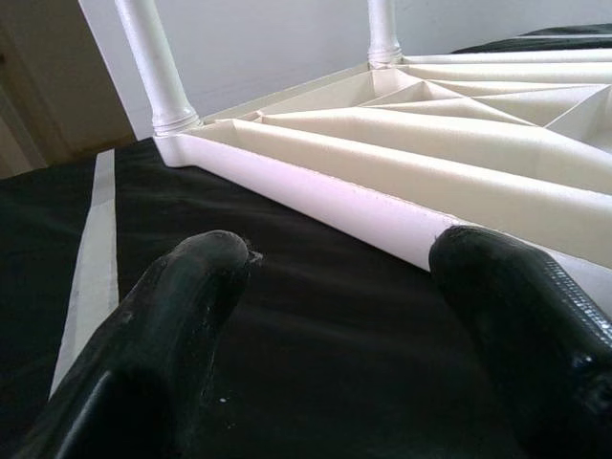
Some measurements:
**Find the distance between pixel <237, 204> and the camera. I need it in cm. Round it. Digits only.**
32

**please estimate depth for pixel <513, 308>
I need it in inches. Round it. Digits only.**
3

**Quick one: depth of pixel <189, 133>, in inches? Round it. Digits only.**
16

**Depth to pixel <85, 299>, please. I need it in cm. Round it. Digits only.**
24

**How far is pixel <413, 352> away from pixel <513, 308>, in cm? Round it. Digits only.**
10

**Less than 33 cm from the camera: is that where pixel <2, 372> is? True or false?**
True.

